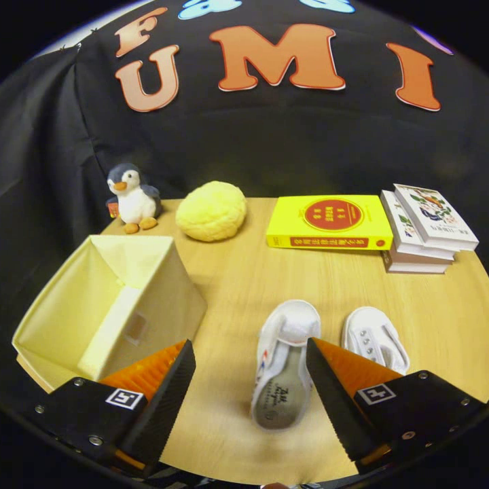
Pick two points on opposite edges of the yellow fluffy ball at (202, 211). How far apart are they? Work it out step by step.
True size ≈ 16.0 cm
Endpoints: (175, 211), (246, 211)
Apparent size = 246 − 175 = 71 px
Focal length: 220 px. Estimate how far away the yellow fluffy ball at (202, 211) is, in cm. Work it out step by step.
Depth = focal length × true size / apparent size = 220 × 16.0 / 71 = 49.6 cm
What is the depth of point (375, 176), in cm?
55.3
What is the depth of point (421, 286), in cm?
33.6
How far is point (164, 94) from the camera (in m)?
0.53
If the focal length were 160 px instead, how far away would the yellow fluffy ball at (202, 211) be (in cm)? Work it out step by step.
Depth = focal length × true size / apparent size = 160 × 16.0 / 71 = 36.1 cm
